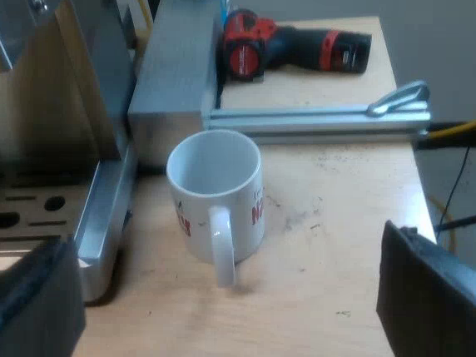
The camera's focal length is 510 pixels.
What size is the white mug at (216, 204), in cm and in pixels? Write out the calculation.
True size: about 13.7 cm
Edges: (211, 130), (222, 284)
Apparent size = sqrt((222 - 211)^2 + (284 - 130)^2) = 154 px
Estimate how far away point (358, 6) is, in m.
1.319
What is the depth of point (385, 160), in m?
0.547
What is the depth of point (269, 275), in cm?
45.6
